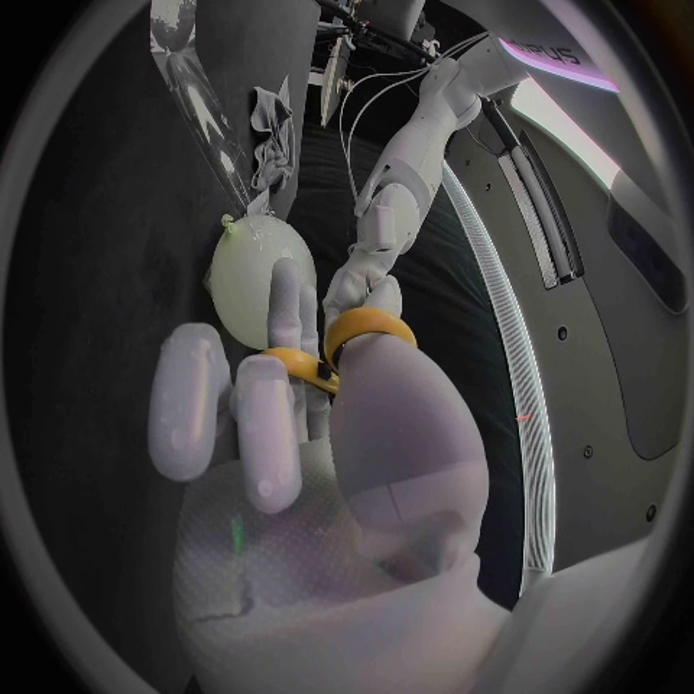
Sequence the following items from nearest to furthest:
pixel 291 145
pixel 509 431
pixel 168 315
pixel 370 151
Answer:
pixel 168 315, pixel 291 145, pixel 509 431, pixel 370 151

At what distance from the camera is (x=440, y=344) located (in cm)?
106.3

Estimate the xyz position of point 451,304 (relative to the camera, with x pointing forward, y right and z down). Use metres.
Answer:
(1.213, 0.765, -0.231)

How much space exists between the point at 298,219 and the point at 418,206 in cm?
99.8

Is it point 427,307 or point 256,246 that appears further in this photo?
point 427,307

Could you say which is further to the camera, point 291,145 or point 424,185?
point 291,145

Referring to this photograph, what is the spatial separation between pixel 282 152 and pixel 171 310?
16.21 inches

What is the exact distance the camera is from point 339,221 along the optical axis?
1149 mm

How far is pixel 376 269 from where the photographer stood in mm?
246

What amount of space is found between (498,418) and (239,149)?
1591 millimetres

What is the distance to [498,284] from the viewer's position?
1319 mm

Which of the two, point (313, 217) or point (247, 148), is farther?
point (313, 217)

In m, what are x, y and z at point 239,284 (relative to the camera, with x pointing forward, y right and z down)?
(0.206, -0.120, -0.058)

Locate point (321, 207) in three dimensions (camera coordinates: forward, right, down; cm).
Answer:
(116.0, -12.8, -73.1)

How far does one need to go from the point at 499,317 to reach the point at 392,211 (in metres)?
1.659

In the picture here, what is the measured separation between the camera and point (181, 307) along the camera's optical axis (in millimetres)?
189

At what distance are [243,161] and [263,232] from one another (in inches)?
6.56

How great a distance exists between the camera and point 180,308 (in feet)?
0.612

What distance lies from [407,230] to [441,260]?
1.372 meters

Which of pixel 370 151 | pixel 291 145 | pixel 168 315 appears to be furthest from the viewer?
pixel 370 151

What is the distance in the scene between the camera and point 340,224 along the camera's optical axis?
3.742 ft

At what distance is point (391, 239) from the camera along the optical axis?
20.9 cm

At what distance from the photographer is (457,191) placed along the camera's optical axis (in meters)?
1.764
